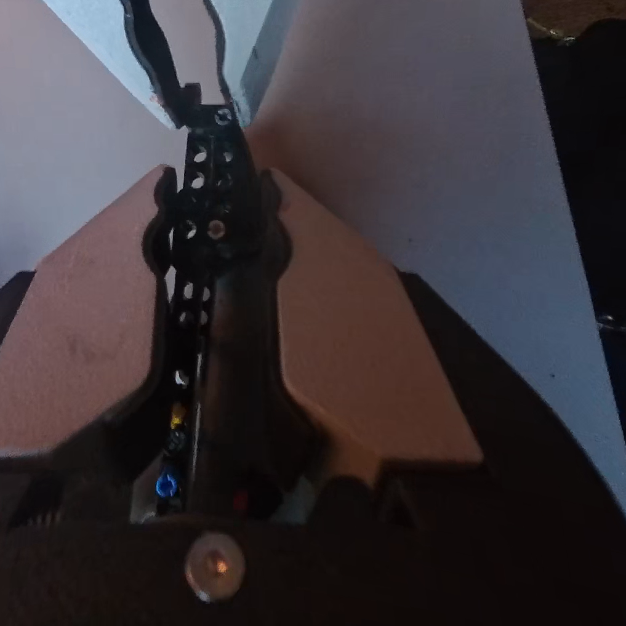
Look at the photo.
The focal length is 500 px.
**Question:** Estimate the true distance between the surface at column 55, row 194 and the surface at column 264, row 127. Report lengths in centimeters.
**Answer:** 9.0

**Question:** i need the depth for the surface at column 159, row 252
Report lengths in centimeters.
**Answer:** 10.2

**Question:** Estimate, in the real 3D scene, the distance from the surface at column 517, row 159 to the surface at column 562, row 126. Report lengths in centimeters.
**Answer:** 20.8

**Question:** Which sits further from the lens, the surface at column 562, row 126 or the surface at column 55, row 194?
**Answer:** surface at column 562, row 126

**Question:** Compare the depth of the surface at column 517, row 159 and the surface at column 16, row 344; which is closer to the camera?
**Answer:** surface at column 16, row 344

